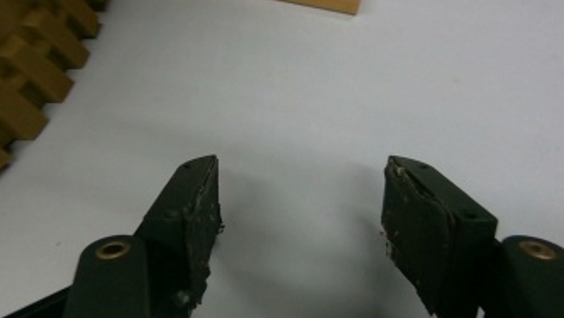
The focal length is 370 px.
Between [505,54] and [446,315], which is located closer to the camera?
[446,315]

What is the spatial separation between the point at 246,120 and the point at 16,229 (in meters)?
0.08

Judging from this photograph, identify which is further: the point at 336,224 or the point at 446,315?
the point at 336,224

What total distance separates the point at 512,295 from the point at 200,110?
0.11 metres

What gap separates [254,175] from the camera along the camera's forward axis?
0.12 m

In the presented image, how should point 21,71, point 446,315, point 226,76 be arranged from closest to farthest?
point 446,315 < point 21,71 < point 226,76

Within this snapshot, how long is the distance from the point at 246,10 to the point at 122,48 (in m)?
0.05

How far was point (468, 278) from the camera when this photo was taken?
0.225ft

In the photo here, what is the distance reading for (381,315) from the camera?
0.328ft

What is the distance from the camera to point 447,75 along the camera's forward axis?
0.476ft

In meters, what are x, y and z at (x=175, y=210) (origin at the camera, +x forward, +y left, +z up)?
(0.067, 0.020, -0.010)

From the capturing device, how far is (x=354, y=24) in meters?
0.16

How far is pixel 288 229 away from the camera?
0.365 ft

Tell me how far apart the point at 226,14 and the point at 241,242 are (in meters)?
0.10

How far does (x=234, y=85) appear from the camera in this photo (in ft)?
0.46

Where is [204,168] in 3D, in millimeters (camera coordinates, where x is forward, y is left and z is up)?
(86, 18, -2)

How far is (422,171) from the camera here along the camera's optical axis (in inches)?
3.35

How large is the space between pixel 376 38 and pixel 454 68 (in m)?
0.03

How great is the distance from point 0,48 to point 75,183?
0.04m

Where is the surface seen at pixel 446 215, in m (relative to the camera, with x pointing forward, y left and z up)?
(0.068, -0.030, -0.010)

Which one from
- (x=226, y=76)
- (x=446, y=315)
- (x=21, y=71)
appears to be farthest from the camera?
(x=226, y=76)

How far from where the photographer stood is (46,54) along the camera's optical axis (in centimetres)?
12.1

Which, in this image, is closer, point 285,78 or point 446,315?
point 446,315
